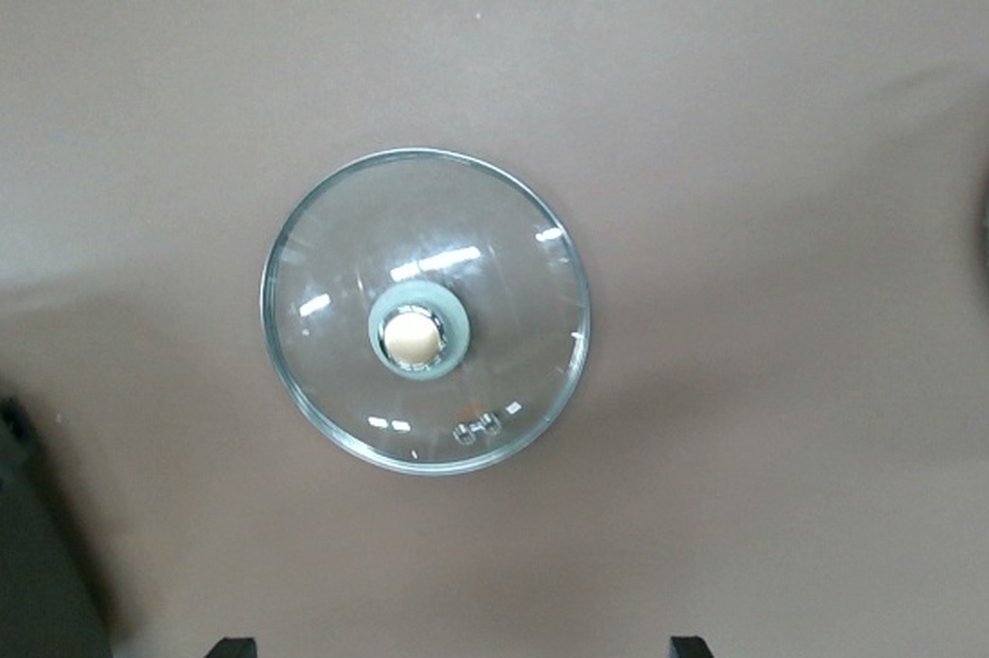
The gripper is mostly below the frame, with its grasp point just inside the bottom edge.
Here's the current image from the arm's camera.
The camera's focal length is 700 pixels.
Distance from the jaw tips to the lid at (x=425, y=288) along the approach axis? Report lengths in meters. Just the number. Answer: 0.322
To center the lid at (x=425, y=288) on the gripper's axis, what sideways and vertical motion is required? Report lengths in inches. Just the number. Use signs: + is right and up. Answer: [-1.9, 4.1]
